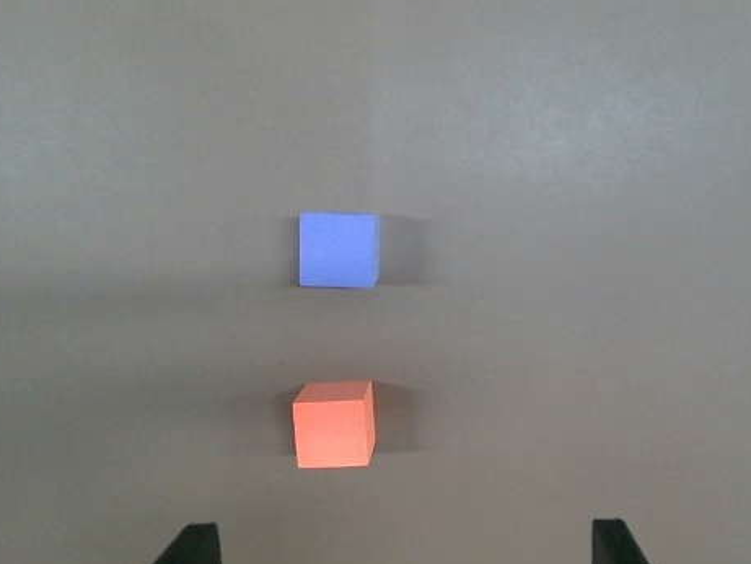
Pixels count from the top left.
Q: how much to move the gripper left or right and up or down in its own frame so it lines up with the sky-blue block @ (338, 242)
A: 7.6 centimetres left / 6.8 centimetres up.
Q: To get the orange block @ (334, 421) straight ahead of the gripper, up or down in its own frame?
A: Down.
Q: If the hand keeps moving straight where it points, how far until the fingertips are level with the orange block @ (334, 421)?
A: 36.9 centimetres.
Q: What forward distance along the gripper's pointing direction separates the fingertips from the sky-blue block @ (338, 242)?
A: 35.9 centimetres.
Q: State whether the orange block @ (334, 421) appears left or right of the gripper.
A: Left.
